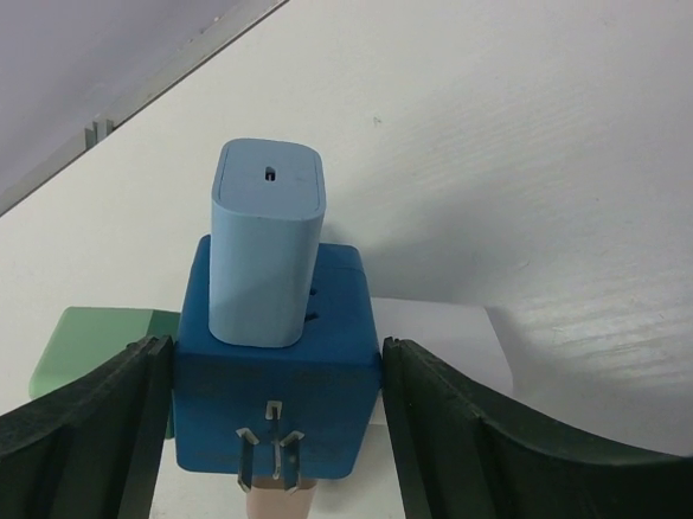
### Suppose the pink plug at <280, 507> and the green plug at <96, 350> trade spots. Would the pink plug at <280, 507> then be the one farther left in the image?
yes

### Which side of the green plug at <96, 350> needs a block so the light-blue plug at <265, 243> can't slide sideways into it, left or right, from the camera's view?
right

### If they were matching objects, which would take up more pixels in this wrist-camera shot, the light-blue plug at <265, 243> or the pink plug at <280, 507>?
the light-blue plug

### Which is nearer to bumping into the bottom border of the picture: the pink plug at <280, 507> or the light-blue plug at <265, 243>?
the pink plug

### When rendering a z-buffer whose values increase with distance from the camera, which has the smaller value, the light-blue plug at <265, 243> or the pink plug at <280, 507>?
the light-blue plug

